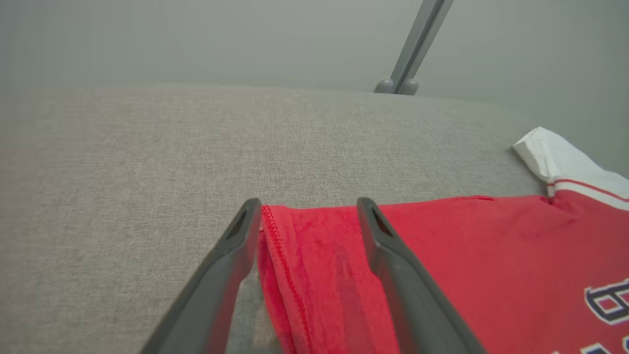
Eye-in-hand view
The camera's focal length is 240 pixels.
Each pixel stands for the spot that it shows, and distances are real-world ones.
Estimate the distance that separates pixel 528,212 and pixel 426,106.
Approximately 17.0 cm.

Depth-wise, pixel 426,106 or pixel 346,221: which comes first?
Pixel 346,221 is closest.

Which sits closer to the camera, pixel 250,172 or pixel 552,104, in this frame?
Pixel 250,172 is closer to the camera.

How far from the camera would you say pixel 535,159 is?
Somewhere near 22.8 cm.

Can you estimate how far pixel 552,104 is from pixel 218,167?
I get 98.6 cm.

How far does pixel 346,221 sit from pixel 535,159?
Looks like 21.0 cm.

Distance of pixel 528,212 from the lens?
I'd say 19.1 cm.

